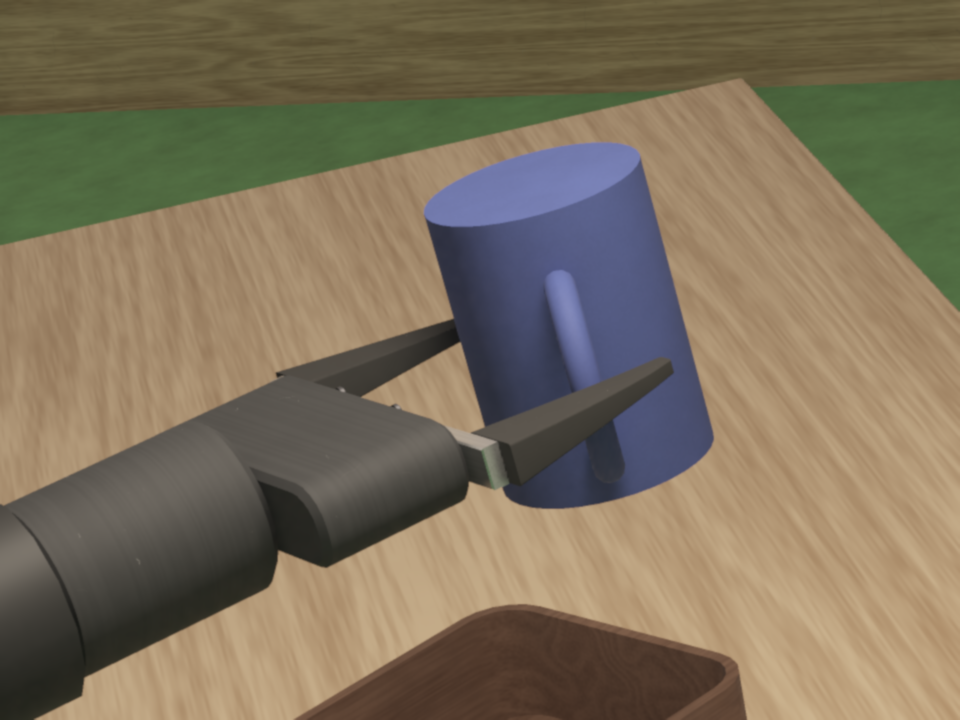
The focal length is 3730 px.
Question: what's the real distance the spot at pixel <830, 379> to the mug @ <571, 312>
(Unit: m) Number only.
Answer: 0.78

Question: what's the real distance the spot at pixel <173, 609> to the spot at pixel <529, 317>
(Unit: m) Number only.
Answer: 0.15

Question: what's the real distance the spot at pixel <489, 508> to the spot at pixel <431, 299>
(Unit: m) Number only.
Answer: 0.31

Question: what's the real distance the spot at pixel <23, 659> to the spot at pixel <507, 589>
(Unit: m) Number only.
Answer: 0.68

Question: the depth at the mug @ <571, 312>, in m? Number only.
Answer: 1.12

Question: Is the spot at pixel <507, 589> or the spot at pixel <173, 609> the nearer one?
Answer: spot at pixel <173, 609>

Question: Depth estimate for the spot at pixel <489, 508>, please. (Unit: m) Number only.
Answer: 1.81

